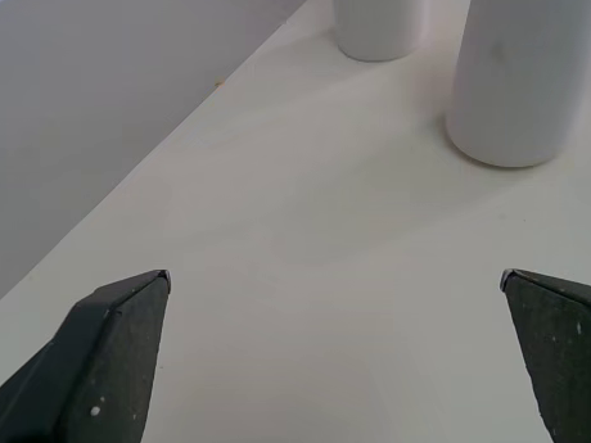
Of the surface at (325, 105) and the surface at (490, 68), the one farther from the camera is the surface at (325, 105).
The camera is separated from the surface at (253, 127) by 38 cm.
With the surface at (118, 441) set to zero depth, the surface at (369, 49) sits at 32 cm.
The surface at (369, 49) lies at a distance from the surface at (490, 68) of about 14 cm.
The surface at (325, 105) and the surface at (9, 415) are 34 cm apart.
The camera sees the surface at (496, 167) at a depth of 31 cm.
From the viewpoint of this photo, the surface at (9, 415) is 6 cm away.
